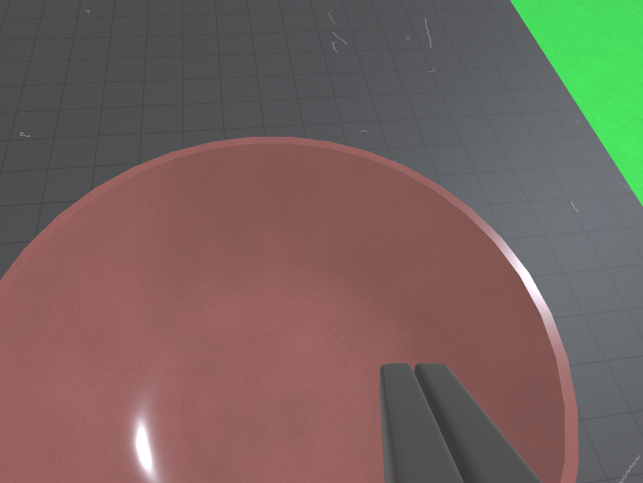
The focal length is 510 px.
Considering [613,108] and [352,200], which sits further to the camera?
[613,108]

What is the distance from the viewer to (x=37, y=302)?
0.441 ft

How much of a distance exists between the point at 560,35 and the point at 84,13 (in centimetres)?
193.4

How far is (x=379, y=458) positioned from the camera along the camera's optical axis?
0.492 feet

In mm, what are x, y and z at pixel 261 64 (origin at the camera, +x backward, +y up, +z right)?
(-257, 89, -30)

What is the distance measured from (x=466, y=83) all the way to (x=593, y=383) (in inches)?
6.17

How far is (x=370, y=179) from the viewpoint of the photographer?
0.164 m

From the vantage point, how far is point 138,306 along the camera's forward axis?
0.523ft

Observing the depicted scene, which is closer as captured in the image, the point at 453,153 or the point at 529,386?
the point at 529,386

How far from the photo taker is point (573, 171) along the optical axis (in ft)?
0.756

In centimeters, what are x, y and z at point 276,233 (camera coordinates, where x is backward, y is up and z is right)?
(-17.6, 0.3, -1.6)

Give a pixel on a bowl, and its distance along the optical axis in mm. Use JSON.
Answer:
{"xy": [264, 322], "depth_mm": 173}

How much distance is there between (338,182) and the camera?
0.167m

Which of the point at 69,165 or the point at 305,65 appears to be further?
the point at 305,65

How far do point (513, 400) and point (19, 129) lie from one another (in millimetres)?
220

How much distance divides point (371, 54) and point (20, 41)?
17.7cm

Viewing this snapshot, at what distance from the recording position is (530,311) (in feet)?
0.444

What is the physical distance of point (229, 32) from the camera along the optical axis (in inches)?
10.66
